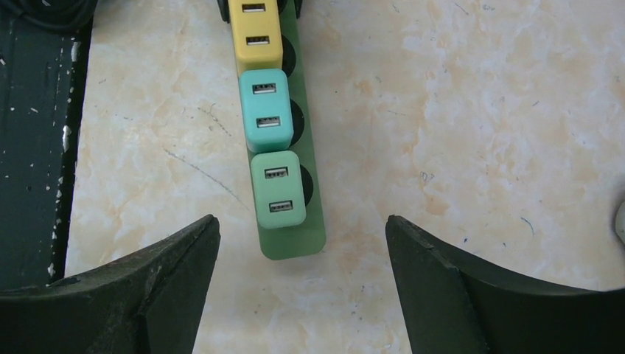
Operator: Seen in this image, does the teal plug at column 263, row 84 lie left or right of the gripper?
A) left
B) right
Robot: A
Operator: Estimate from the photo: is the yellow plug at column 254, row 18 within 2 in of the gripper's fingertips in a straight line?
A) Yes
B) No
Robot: B
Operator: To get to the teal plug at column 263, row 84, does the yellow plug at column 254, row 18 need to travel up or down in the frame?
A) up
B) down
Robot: B
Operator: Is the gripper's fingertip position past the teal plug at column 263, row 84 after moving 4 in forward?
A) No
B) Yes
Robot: B
